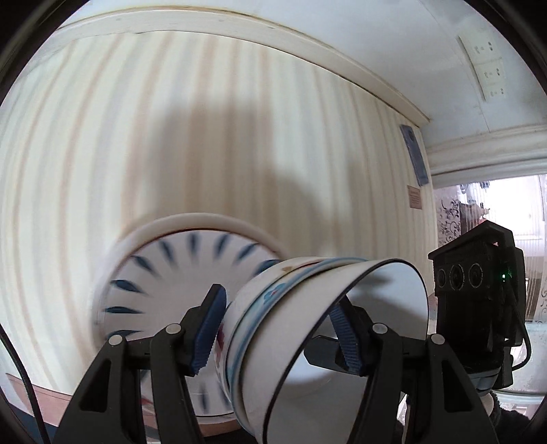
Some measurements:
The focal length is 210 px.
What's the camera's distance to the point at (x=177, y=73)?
168 mm.

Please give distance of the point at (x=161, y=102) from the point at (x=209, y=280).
186 mm.

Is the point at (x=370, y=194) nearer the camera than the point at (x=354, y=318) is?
No.

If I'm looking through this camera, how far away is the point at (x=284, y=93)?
233 mm.

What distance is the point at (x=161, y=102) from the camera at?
163 mm.

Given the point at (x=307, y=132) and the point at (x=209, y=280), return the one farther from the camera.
The point at (x=307, y=132).

